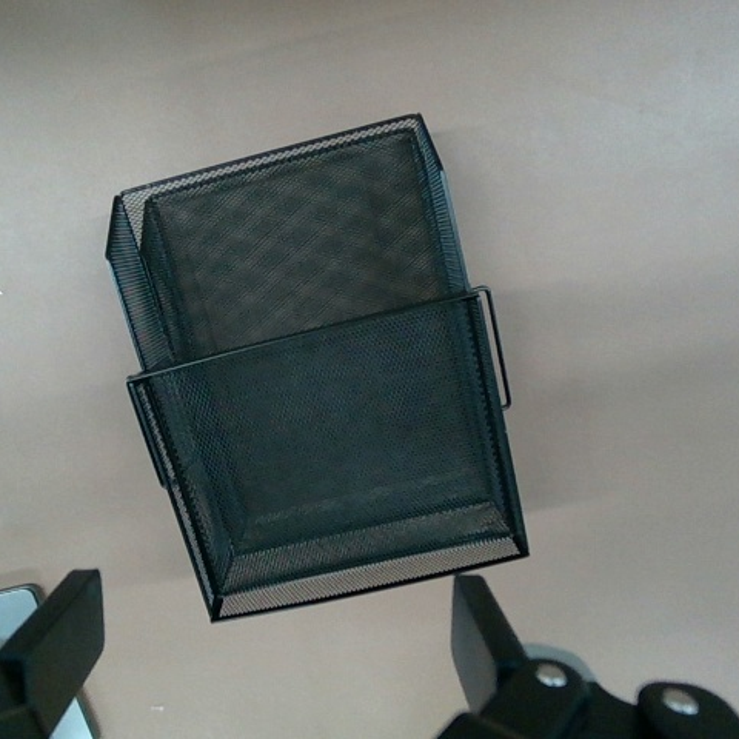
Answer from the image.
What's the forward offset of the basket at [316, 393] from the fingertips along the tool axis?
About 40.3 cm
